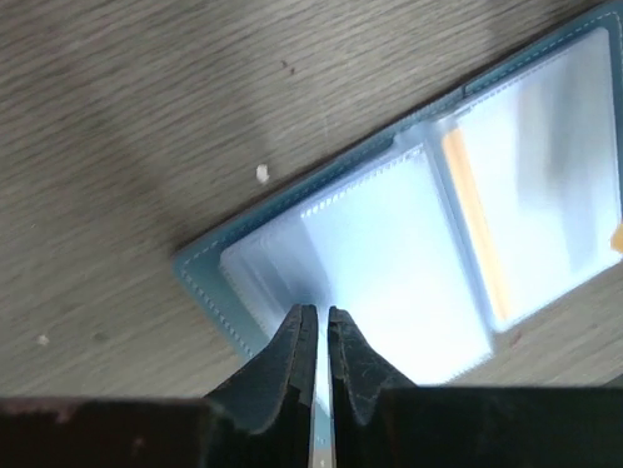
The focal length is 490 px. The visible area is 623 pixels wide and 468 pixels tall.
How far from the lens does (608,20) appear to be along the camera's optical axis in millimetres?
151

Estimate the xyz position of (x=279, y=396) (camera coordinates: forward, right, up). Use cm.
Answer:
(7.7, -0.5, -2.6)

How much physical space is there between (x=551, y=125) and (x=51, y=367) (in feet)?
0.570

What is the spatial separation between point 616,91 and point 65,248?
0.179 meters

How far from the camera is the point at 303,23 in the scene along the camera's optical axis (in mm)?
127

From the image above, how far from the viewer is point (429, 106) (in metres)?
0.147

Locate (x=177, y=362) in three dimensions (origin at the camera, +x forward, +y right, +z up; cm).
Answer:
(16.1, -4.4, -4.2)

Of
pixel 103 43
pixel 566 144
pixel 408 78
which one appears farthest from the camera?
pixel 566 144

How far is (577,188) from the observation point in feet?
0.562

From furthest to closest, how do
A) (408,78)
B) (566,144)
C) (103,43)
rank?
(566,144)
(408,78)
(103,43)

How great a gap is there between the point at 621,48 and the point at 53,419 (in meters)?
0.185

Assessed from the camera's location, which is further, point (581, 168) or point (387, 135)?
point (581, 168)

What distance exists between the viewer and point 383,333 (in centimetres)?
17.4

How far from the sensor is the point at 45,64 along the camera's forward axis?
115 millimetres

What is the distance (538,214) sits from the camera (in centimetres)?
17.1

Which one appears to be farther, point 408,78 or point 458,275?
point 458,275

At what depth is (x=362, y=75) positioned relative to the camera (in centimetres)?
13.8

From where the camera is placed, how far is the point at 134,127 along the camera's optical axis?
0.126 m

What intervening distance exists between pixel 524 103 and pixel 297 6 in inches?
3.00

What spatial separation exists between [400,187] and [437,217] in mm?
18

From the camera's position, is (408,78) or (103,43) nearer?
(103,43)

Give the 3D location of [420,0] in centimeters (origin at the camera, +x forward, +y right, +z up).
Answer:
(13.4, 3.0, 6.3)

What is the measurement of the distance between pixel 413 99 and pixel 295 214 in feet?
0.159
